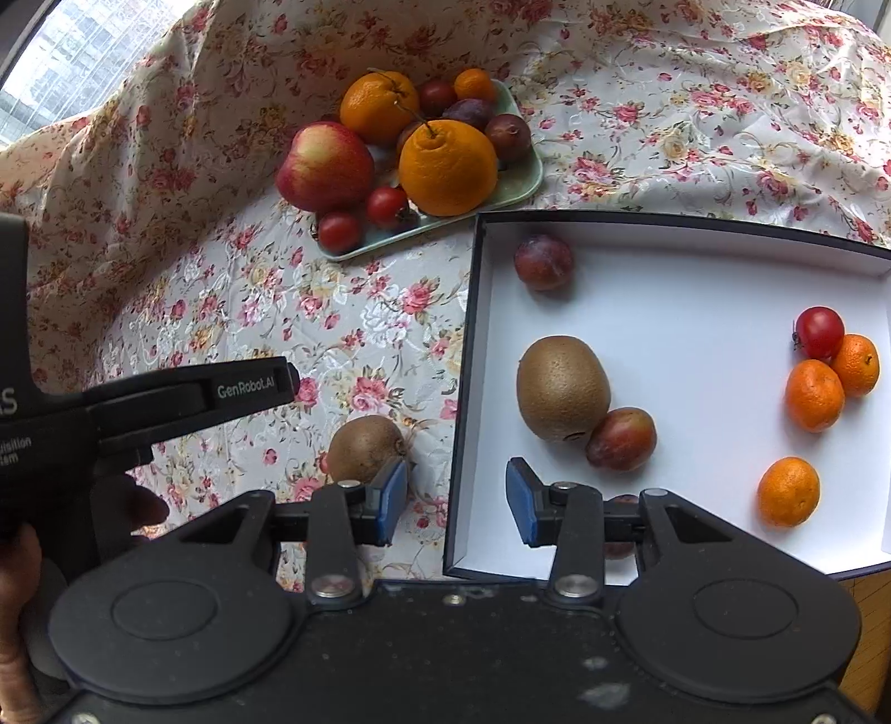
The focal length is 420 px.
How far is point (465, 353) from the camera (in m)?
0.230
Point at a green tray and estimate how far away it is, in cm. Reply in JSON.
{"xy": [518, 182], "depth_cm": 28.6}
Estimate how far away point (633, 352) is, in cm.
24.1
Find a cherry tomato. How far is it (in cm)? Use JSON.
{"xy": [338, 235], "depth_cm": 29.7}
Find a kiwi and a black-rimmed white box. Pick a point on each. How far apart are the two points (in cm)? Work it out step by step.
Kiwi: pixel (561, 378), depth: about 20.7 cm
Black-rimmed white box: pixel (688, 307), depth: about 23.5 cm
Offset in the image plane: about 10.4 cm
Depth offset = 23.5 - 20.7 = 2.8 cm
Total distance = sqrt(offset in the image plane^2 + depth offset^2) = sqrt(10.4^2 + 2.8^2) = 10.8 cm
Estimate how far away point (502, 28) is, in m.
0.269
